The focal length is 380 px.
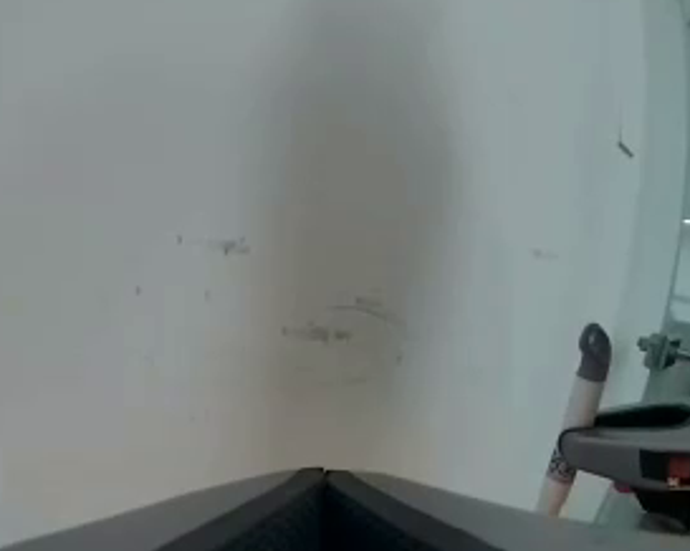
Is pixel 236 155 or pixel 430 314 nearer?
pixel 236 155

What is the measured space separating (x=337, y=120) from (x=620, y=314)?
0.83 metres

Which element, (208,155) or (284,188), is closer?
(208,155)

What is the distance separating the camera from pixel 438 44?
0.43 m

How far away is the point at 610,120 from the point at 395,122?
1.849 feet

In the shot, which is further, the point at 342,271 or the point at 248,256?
the point at 342,271

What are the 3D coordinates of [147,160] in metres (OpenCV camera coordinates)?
(-0.169, -0.100, 0.299)

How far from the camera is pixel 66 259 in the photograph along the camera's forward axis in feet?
0.91

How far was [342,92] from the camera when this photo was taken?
0.38m

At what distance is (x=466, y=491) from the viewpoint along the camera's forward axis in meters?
0.60

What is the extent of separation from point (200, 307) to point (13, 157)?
209mm

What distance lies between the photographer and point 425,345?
0.49 meters

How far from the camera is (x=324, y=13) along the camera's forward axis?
0.35 meters

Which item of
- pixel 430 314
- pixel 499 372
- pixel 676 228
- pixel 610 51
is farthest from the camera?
pixel 676 228

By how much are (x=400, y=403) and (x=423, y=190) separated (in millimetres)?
273

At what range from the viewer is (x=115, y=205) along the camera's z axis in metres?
0.29

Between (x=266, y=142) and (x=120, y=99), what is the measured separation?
0.14m

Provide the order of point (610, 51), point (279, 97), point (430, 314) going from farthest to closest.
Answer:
point (610, 51), point (430, 314), point (279, 97)

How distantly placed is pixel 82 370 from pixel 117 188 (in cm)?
16.6

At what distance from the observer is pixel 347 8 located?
366 mm

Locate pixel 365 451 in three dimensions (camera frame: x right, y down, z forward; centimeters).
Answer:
(2.8, 22.9, 46.9)

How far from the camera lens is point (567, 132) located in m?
0.59

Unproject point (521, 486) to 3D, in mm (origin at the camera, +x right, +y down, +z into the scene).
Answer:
(377, 443, 707)
